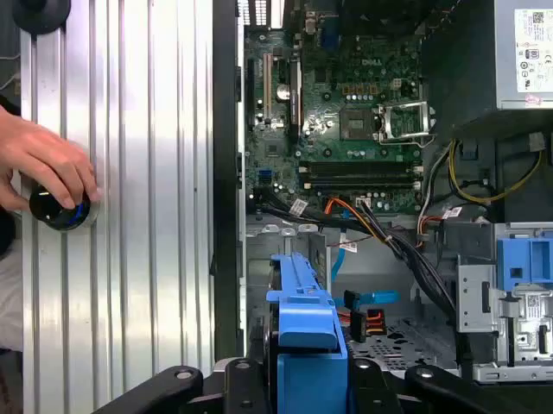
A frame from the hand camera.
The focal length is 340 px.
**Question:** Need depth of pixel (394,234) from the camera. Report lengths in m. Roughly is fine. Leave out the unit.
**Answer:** 0.40

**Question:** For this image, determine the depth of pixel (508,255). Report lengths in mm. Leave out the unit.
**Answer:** 295

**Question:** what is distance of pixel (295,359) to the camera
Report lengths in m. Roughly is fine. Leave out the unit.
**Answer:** 0.10

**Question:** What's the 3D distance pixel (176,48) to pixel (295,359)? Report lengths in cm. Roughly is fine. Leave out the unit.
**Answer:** 47

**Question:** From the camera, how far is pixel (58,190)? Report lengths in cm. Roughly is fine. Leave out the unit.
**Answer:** 38

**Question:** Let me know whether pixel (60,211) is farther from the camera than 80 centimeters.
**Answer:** No

